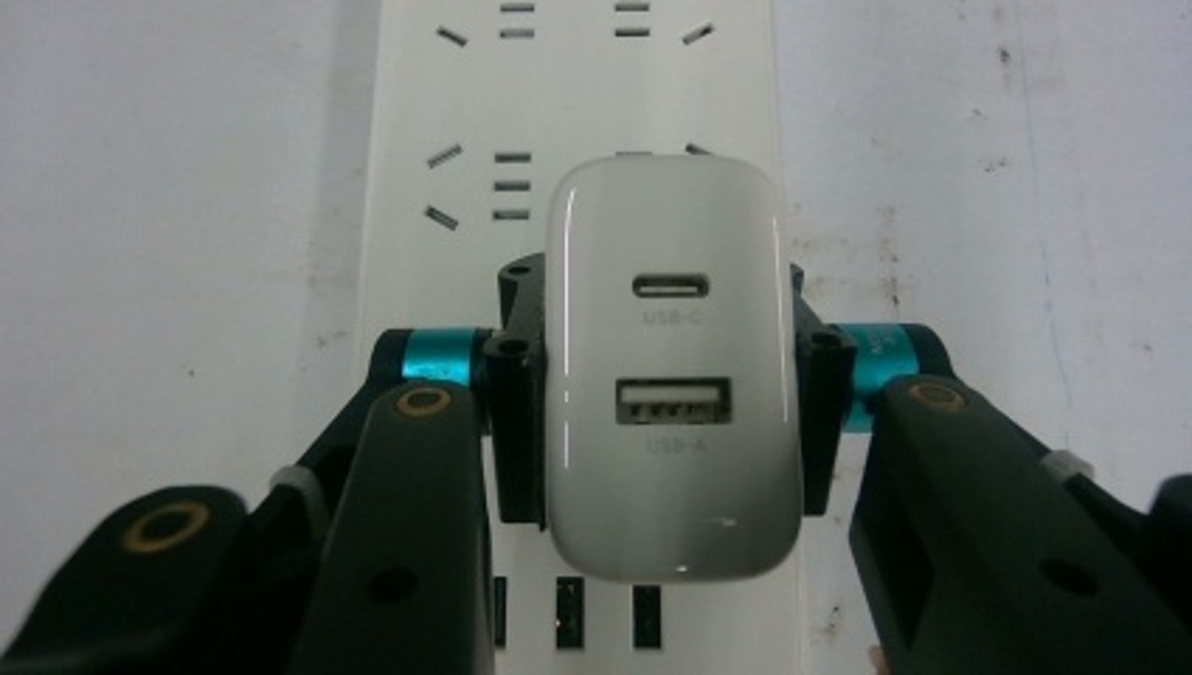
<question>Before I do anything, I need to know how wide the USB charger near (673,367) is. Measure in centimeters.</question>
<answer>3.4 cm</answer>
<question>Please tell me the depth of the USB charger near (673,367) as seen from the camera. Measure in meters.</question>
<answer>0.082 m</answer>
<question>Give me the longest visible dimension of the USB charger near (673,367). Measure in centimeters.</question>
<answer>5.9 cm</answer>
